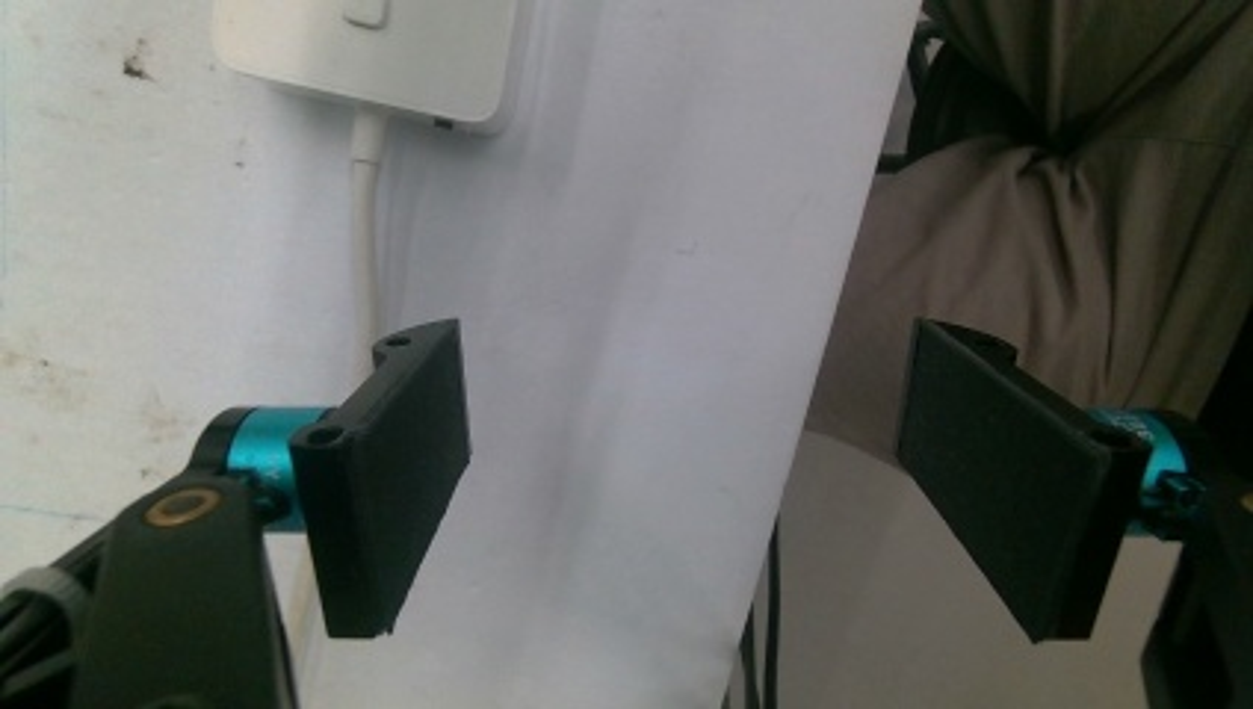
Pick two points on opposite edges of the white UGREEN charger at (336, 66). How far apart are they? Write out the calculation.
Actual size ≈ 8.4 cm
Opposite edges: (229, 66), (515, 66)
Size in pixels = 515 - 229 = 286 px
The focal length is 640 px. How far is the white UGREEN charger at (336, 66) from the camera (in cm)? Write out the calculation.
Depth = focal length · actual size / size in pixels = 640 · 8.4 / 286 = 18.8 cm
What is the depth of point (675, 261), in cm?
23.6
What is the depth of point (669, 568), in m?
0.261
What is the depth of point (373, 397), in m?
0.083
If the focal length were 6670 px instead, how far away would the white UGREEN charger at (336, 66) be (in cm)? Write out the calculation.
Depth = focal length · actual size / size in pixels = 6670 · 8.4 / 286 = 195.9 cm
